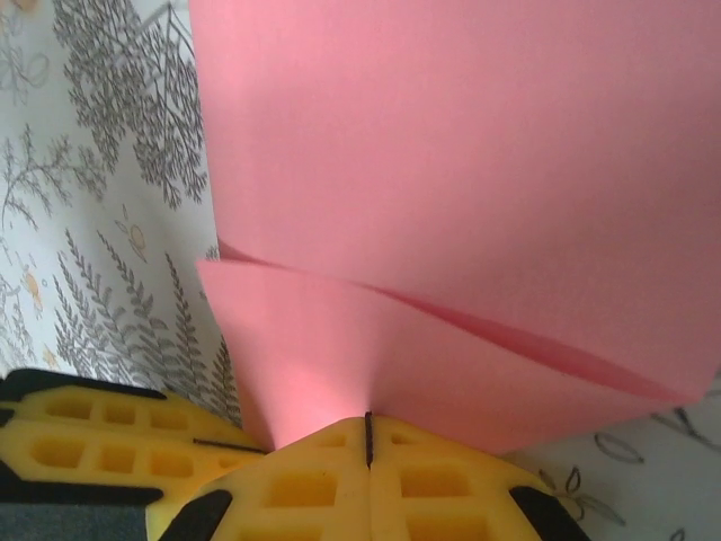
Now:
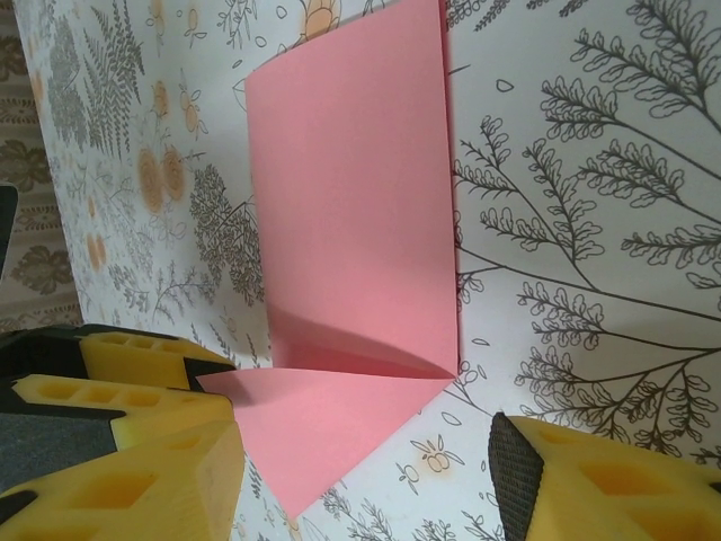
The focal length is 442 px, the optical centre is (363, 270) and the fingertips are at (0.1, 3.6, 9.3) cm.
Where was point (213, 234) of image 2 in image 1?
[102, 76]
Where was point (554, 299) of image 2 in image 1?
out of view
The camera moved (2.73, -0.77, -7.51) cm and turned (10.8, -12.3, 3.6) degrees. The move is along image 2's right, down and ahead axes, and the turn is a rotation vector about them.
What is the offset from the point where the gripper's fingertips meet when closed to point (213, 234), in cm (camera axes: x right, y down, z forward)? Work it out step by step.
Match in image 1: (102, 76)
Lens distortion: small
Corrected for the turn = (102, 76) rotated by (-10.8, 12.3, -3.6) degrees = (220, 193)
Disparity in y = 193 − 234 = -41 px
Pixels from centre = 193 − 270 = -77 px
Depth = (focal length × move down − pixels from centre × move ahead) / disparity = (442 × (-0.77) − (-77) × (-7.51)) / (-41) = (-340.34 − 578.27) / (-41) = -918.61 / (-41) = 22.4 cm
Right of the camera = (x − centre x) × depth / focal length = (213 − 363) × 22.4 / 442 = -7.6 cm
Down from the camera = (y − centre y) × depth / focal length = (234 − 270) × 22.4 / 442 = -1.8 cm
Offset = (right, down, depth) − fingertips = (-7.6, -1.8, 22.4) − (0.1, 3.6, 9.3) = (-7.7, -5.4, 13.1) cm
Between the fingers? no
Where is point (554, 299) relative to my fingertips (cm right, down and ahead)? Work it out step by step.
Match in image 1: out of view, so can't triangulate
Depth by eye ≈ 9.5 cm
Right of the camera = (x − centre x) × depth / focal length = (554 − 363) × 9.5 / 442 = 4.1 cm
Down from the camera = (y − centre y) × depth / focal length = (299 − 270) × 9.5 / 442 = 0.6 cm
Offset = (right, down, depth) − fingertips = (4.1, 0.6, 9.5) − (0.1, 3.6, 9.3) = (4.0, -3.0, 0.2) cm
Between the fingers? no
